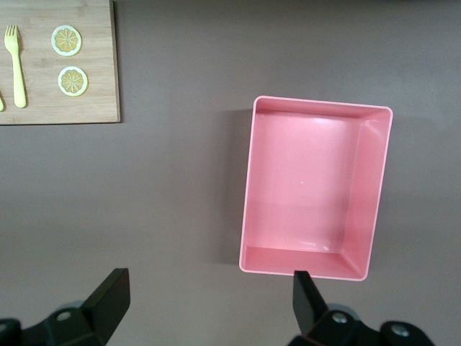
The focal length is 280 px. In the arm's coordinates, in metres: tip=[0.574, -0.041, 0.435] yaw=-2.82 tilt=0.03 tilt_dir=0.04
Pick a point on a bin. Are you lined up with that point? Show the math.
Bin: pixel (320, 104)
Going straight down, the gripper lands at: (231, 180)
Gap right in the picture ≈ 0.164 m
Gap up in the picture ≈ 0.145 m
Picture right, in the arm's axes = (cos(yaw), sin(yaw)) = (cos(-2.82), sin(-2.82)) = (-0.949, -0.316)
Picture up, in the arm's axes = (-sin(yaw), cos(yaw)) = (0.316, -0.949)
Move = gap right * picture right + gap up * picture up = 0.164 * (-0.949, -0.316) + 0.145 * (0.316, -0.949) = (-0.110, -0.189) m
Goal = tip + move = (0.574, -0.041) + (-0.110, -0.189) = (0.464, -0.230) m
Distance to move = sqrt((-0.110)^2 + (-0.189)^2) = 0.219 m
Lined up (within 0.02 m)? 0.219 >= 0.02, so no
